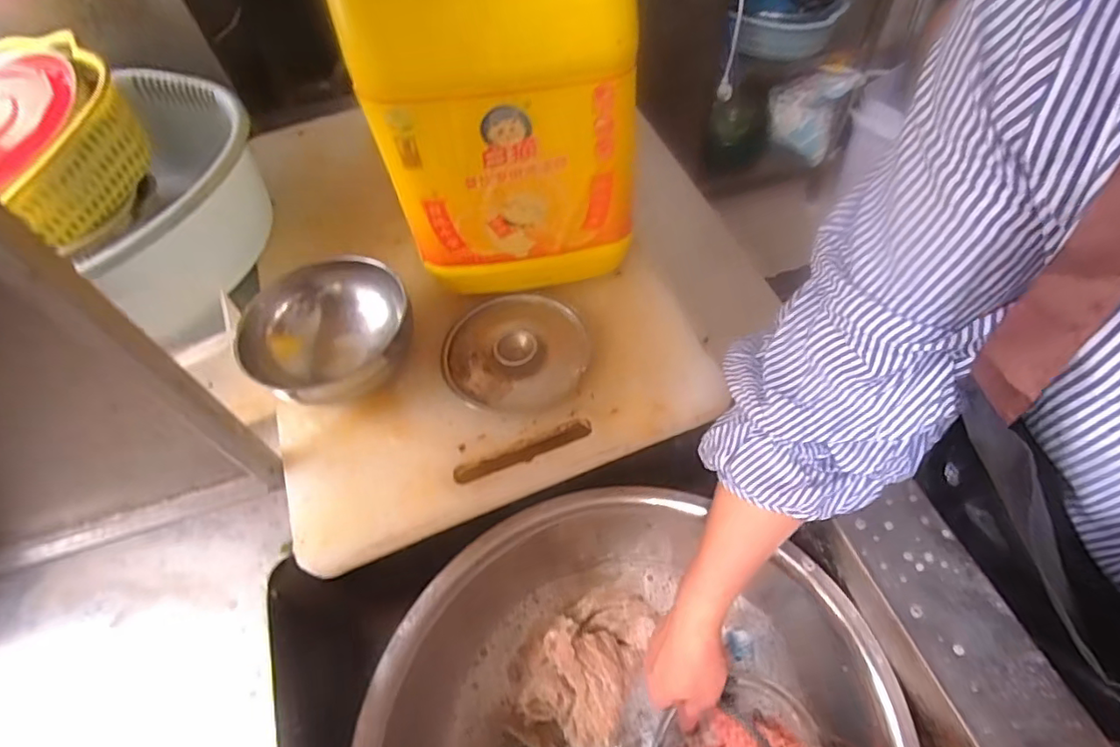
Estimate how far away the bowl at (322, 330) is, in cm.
45.3
